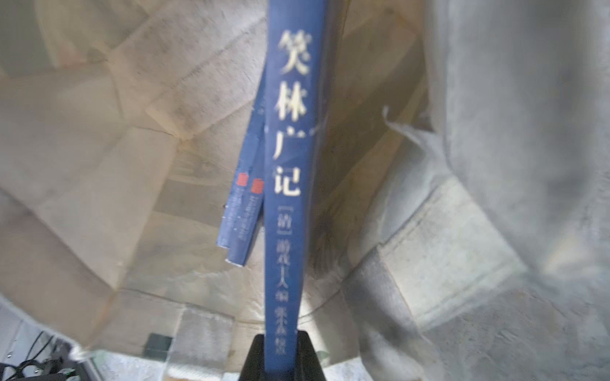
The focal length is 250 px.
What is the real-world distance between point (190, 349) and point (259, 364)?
0.278 ft

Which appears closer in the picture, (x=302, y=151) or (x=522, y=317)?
(x=302, y=151)

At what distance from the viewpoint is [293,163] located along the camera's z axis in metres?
0.055

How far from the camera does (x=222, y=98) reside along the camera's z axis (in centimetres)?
21.3

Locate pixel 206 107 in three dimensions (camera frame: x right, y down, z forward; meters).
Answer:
(-0.090, -0.069, 0.216)

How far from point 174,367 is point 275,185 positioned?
0.126 meters

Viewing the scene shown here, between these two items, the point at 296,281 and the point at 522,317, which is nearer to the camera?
the point at 296,281

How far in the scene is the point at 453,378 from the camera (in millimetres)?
133

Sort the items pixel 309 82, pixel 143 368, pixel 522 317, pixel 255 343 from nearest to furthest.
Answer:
pixel 309 82, pixel 255 343, pixel 522 317, pixel 143 368

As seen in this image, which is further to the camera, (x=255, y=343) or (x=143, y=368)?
(x=143, y=368)

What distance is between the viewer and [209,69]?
0.202 metres

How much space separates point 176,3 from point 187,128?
89 mm

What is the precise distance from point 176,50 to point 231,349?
211 mm

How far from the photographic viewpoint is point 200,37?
0.622 feet

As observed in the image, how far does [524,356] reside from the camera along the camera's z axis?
125 millimetres

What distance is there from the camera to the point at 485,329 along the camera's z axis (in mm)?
134

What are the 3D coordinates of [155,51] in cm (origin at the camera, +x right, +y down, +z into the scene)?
(-12.4, -10.6, 19.3)

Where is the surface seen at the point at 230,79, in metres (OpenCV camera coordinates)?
(-0.065, -0.088, 0.207)

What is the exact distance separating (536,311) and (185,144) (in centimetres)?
26.6

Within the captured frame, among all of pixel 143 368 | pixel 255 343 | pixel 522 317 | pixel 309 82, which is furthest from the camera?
pixel 143 368

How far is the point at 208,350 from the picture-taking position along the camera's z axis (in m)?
0.135

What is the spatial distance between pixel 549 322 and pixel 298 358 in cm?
12.7

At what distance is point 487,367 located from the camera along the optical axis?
129 mm
